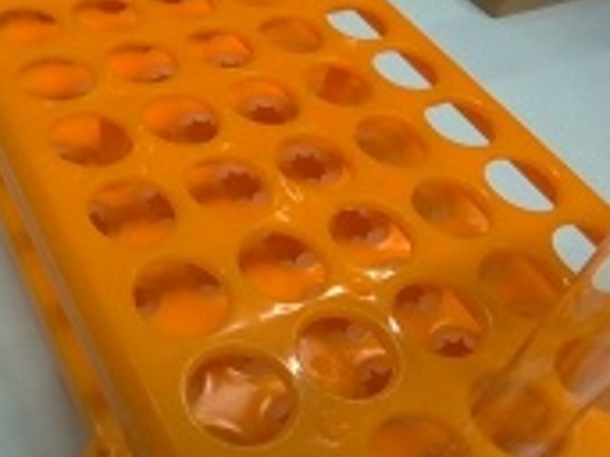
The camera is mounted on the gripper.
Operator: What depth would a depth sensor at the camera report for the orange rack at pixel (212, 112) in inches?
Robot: 7.2 in.
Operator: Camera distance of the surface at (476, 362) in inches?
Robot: 6.0 in.
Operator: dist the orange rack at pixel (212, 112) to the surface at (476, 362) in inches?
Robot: 3.2 in.
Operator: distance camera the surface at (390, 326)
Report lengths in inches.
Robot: 6.1 in.
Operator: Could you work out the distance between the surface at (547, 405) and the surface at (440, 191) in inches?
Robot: 2.4 in.
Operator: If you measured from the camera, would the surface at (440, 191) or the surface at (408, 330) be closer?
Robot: The surface at (408, 330).
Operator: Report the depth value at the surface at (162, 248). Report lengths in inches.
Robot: 5.9 in.
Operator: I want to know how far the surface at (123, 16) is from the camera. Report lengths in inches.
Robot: 8.1 in.
